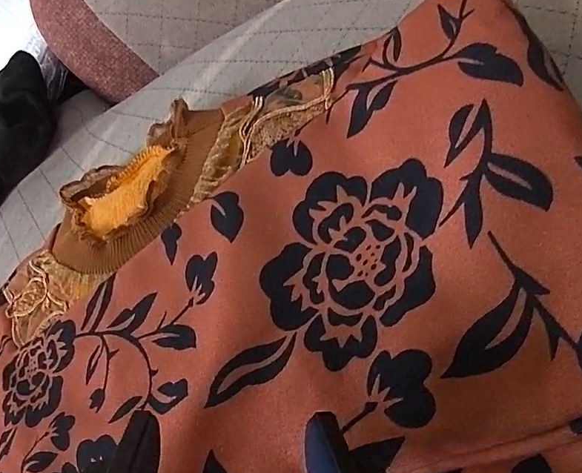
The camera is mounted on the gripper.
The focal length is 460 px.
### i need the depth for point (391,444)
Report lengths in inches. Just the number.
4.6

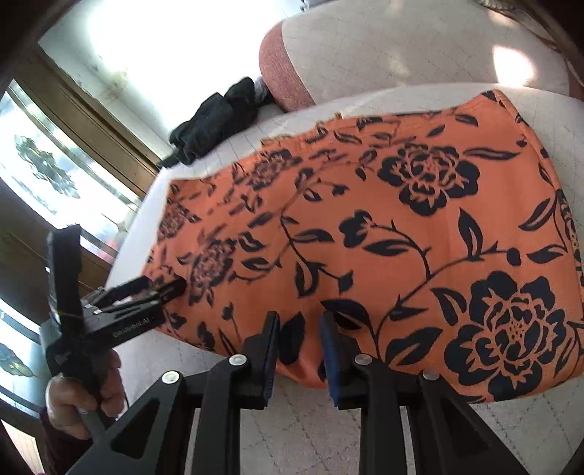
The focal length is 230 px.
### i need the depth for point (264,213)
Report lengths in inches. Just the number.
7.3

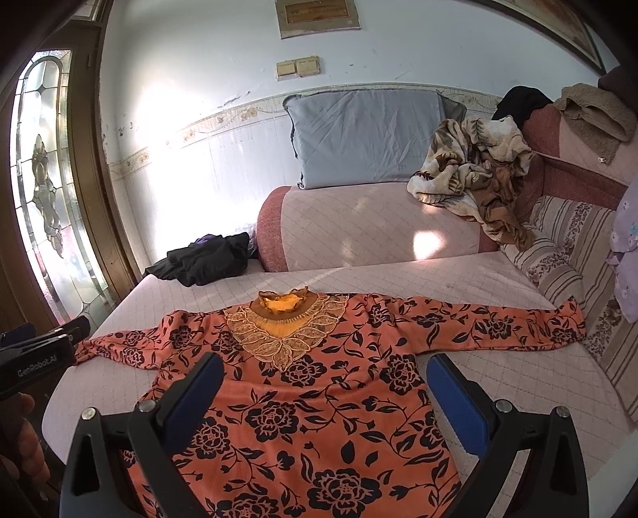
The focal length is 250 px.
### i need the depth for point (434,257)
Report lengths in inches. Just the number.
28.0

